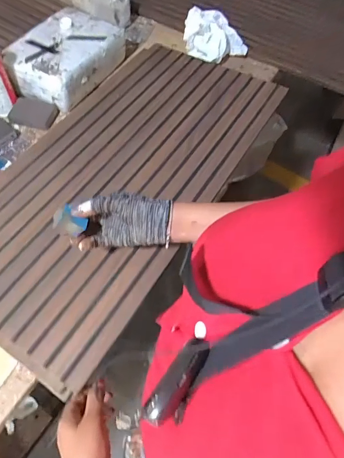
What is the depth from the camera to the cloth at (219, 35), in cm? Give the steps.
Opposite edges: (185, 47), (248, 47)
True span across the line of sight ≈ 16.8 cm
Apparent span = 248 − 185 = 63 px
Focal length ≈ 350 px
Depth = focal length × true span ÷ apparent span = 350 × 16.8 ÷ 63 = 93.3 cm
